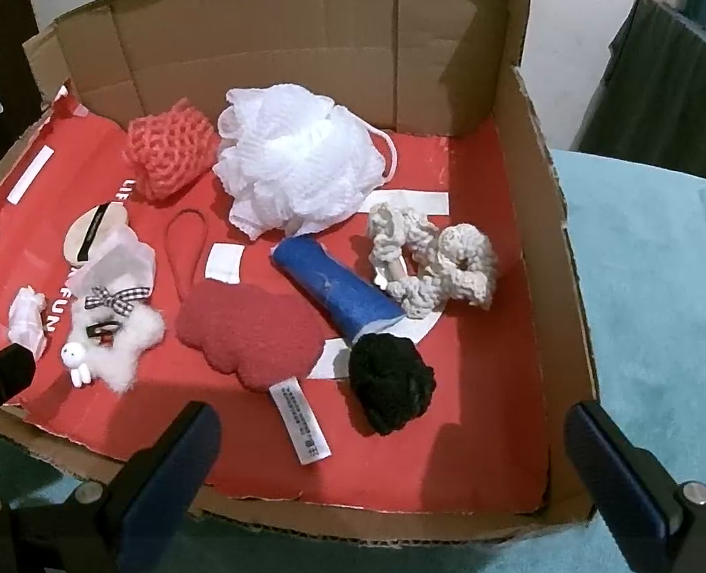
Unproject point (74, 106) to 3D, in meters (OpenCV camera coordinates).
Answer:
(-0.244, -0.152, 0.277)

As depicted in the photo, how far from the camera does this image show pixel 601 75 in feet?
2.907

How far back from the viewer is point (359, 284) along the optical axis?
0.633ft

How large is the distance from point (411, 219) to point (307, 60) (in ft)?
0.470

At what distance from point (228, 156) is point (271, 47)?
0.099 m

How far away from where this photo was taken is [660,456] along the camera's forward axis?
0.146m

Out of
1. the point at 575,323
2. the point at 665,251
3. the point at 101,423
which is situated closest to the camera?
the point at 575,323

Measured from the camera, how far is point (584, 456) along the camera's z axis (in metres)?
0.086

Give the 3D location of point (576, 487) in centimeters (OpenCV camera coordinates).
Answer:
(7.0, 6.5, 10.8)

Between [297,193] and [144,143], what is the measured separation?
10.7 centimetres

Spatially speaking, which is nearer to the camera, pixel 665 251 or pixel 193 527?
pixel 193 527

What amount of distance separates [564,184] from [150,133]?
0.273 metres

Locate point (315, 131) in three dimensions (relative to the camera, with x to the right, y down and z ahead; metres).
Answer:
(-0.020, -0.077, 0.199)

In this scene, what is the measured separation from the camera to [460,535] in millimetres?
109

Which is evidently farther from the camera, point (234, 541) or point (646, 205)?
point (646, 205)

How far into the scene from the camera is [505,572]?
12.9cm

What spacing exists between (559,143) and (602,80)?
0.825ft

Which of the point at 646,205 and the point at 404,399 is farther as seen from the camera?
the point at 646,205

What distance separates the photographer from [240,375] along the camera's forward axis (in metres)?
0.170

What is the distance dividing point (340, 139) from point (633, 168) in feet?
0.793

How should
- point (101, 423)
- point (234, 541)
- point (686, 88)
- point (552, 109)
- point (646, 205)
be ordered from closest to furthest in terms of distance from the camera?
point (234, 541), point (101, 423), point (646, 205), point (686, 88), point (552, 109)

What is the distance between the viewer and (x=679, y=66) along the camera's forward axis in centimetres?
56.1

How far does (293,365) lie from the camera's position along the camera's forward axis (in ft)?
0.545
